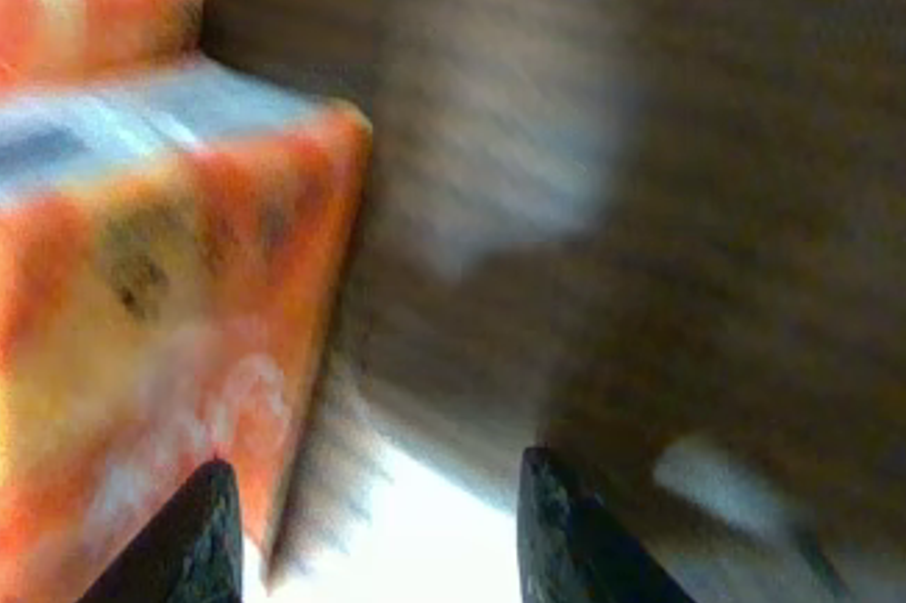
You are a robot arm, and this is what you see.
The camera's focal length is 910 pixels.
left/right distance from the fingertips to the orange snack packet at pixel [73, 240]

Left 2.1 centimetres

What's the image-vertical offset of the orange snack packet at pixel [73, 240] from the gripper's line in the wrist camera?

Up 4.1 centimetres

